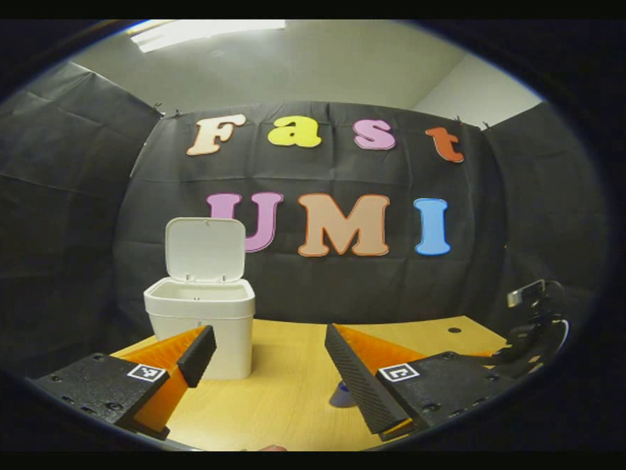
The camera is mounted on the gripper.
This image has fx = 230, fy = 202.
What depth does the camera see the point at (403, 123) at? 850 mm
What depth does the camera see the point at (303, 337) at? 685 mm
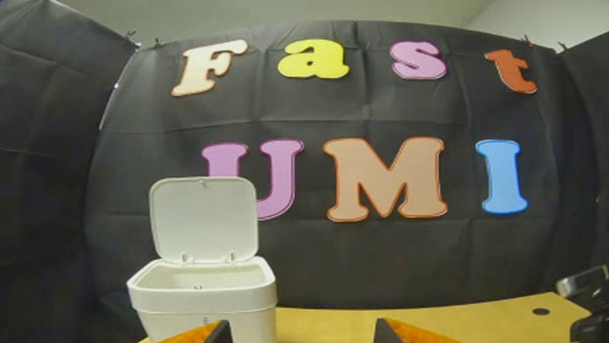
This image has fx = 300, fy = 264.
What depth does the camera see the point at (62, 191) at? 691 mm
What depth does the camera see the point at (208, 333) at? 115 mm
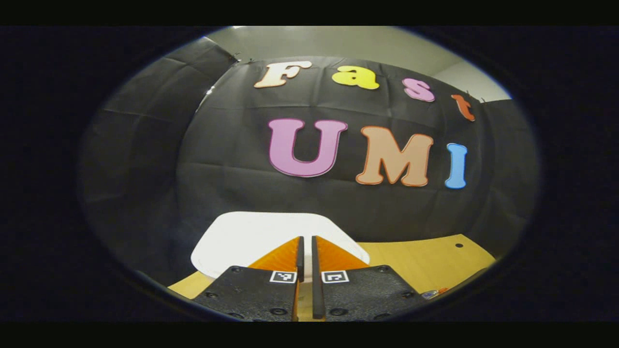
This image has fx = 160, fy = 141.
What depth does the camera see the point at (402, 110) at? 530 mm
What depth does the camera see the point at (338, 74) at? 583 mm
